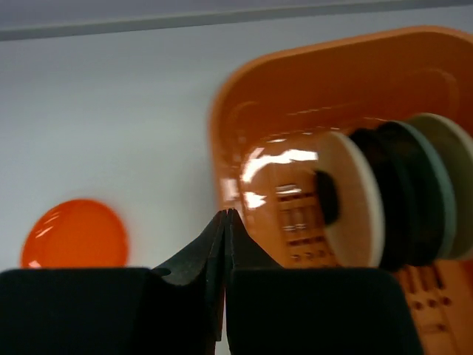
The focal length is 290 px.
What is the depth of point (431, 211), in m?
0.230
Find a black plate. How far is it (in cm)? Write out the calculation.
Position in the image: (396, 190)
Opposite edges: (374, 131), (404, 263)
Span in the image = sqrt((404 - 374)^2 + (263 - 131)^2) = 135 px
Actual span: about 11.8 cm
Depth = focal length * actual span / span in the image = 290 * 11.8 / 135 = 25.3 cm
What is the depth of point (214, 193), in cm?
41.1
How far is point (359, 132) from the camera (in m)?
0.284
